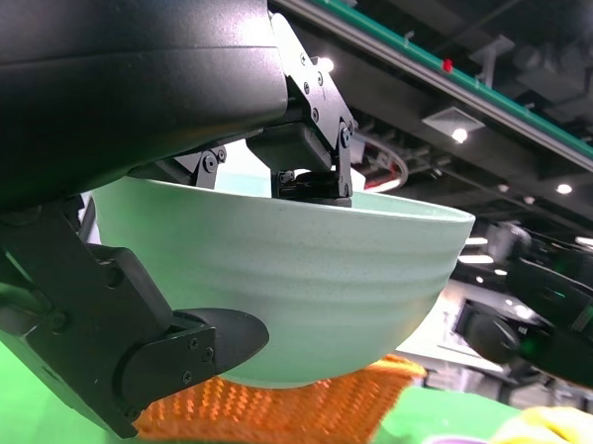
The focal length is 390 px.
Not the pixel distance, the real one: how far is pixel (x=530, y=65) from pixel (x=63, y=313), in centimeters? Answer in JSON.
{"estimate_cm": 422.5}

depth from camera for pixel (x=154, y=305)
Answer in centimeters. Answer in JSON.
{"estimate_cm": 7.4}

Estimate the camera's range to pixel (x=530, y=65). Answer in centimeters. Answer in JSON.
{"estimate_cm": 342.1}

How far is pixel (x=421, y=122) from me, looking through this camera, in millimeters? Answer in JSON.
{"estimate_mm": 4486}

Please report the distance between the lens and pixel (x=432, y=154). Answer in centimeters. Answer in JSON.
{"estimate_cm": 519.0}

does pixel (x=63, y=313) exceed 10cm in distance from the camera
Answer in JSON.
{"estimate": false}

